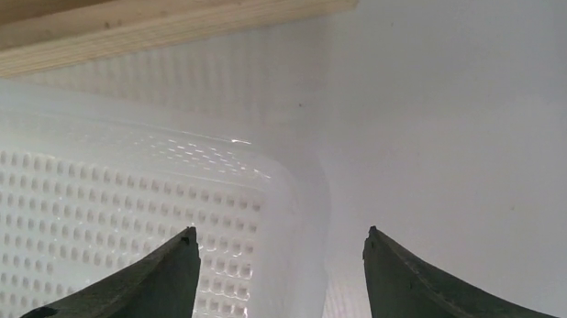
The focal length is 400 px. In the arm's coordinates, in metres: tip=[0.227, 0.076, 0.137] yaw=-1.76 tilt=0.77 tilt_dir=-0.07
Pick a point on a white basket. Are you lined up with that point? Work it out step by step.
White basket: at (51, 180)
Spot straight below the gripper: (303, 190)
Gap right in the picture ≈ -0.193 m
Gap up in the picture ≈ 0.005 m
Picture right, in the arm's axes = (cos(yaw), sin(yaw)) = (cos(-1.76), sin(-1.76)) = (-0.188, -0.982)
Picture up, in the arm's axes = (-sin(yaw), cos(yaw)) = (0.982, -0.188)
Move = gap right × picture right + gap up × picture up = -0.193 × (-0.188, -0.982) + 0.005 × (0.982, -0.188) = (0.041, 0.189) m
Goal = tip + move = (0.227, 0.076) + (0.041, 0.189) = (0.268, 0.265) m
Length of the move = √(0.041² + 0.189²) = 0.193 m
Lined up (within 0.02 m)? 0.193 ≥ 0.02, so no
